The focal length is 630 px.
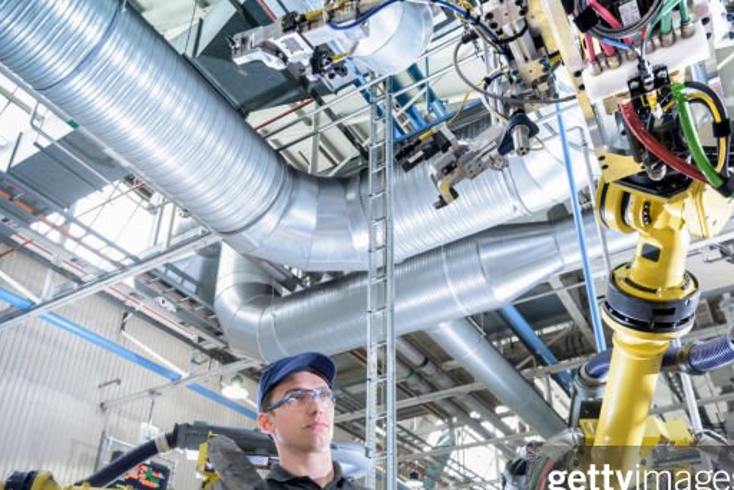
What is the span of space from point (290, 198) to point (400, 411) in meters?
5.86

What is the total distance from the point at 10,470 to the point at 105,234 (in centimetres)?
313

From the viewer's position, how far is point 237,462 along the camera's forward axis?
2.52 metres

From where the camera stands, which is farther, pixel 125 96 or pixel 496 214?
pixel 496 214

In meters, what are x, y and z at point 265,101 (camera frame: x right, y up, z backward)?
(-0.78, 1.07, -5.11)

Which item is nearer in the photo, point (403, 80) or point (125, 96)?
point (125, 96)

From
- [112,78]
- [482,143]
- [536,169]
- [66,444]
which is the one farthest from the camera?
[66,444]

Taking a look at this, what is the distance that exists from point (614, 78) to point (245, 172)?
319 cm

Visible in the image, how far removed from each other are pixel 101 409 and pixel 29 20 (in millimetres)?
6566

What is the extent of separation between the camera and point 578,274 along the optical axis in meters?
7.58

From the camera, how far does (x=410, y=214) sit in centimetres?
505

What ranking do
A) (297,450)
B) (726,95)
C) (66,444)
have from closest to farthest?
(297,450)
(726,95)
(66,444)

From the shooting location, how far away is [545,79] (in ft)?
8.45

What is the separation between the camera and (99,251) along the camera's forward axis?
24.7ft

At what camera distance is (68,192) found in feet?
18.6

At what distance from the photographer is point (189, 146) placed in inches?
172

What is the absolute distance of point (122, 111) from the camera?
13.3 ft

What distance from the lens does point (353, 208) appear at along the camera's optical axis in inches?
212

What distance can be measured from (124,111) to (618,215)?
3.04m

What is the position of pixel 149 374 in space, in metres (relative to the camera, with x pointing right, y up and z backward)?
(-3.34, -2.04, -9.59)

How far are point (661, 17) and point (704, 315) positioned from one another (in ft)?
24.7

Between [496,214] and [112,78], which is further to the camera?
[496,214]

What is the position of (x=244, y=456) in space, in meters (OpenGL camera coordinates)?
(-0.52, -0.90, -2.57)
